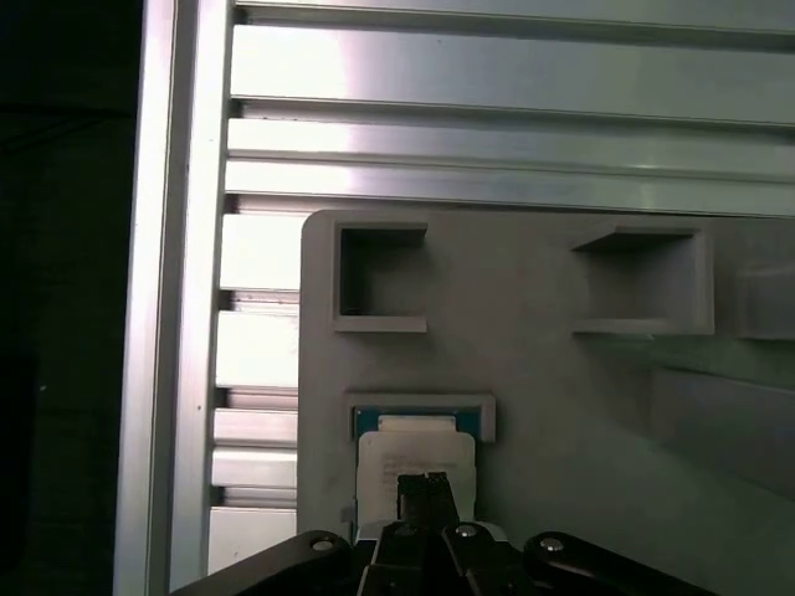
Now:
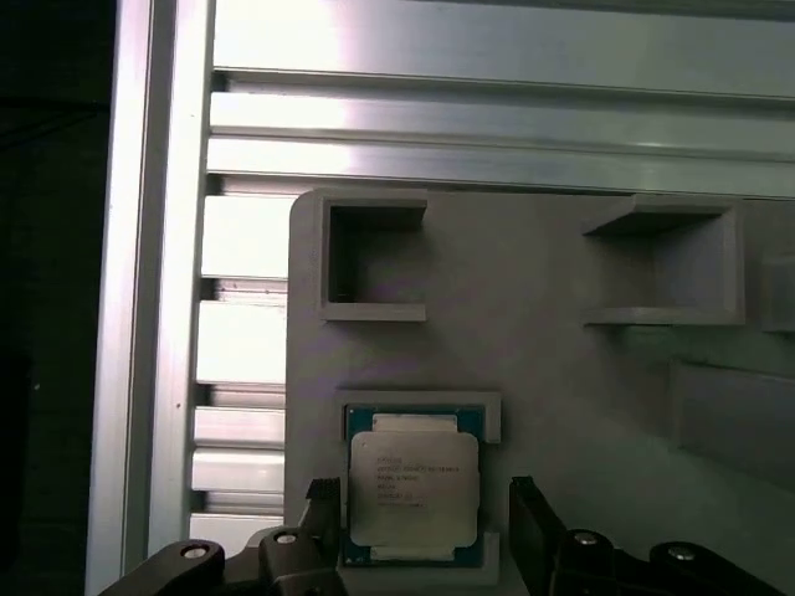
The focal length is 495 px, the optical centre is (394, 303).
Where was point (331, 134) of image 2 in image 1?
[340, 157]
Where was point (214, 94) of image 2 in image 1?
[231, 120]
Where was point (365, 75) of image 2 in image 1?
[371, 102]
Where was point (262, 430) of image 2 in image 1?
[275, 430]
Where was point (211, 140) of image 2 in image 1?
[229, 163]
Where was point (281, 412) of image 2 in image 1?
[293, 414]
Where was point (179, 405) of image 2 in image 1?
[200, 407]
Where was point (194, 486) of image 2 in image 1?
[214, 482]
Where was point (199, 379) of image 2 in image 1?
[218, 383]
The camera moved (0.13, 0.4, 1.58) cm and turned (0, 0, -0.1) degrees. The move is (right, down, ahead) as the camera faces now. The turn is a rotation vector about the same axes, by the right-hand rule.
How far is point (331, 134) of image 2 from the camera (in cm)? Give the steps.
Match in image 1: (340, 157)
Lens distortion: small
Without the rotation = (340, 157) rotated by (0, 0, 0.1) degrees = (340, 157)
Shift in y = 157 - 134 = 23 px
Pixels from centre = 157 - 303 = -146 px
Depth = (focal length · move down - pixels from centre · move ahead) / shift = (495 · 0.4 - (-146) · 1.58) / 23 = (198 - (-230.68)) / 23 = 428.68 / 23 = 18.6 cm
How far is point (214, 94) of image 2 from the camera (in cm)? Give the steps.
Match in image 1: (231, 120)
Lens distortion: small
Without the rotation = (231, 120) rotated by (0, 0, 0.1) degrees = (231, 120)
Shift in y = 120 - 94 = 26 px
Pixels from centre = 120 - 303 = -183 px
Depth = (focal length · move down - pixels from centre · move ahead) / shift = (495 · 0.4 - (-183) · 1.58) / 26 = (198 - (-289.14)) / 26 = 487.14 / 26 = 18.7 cm
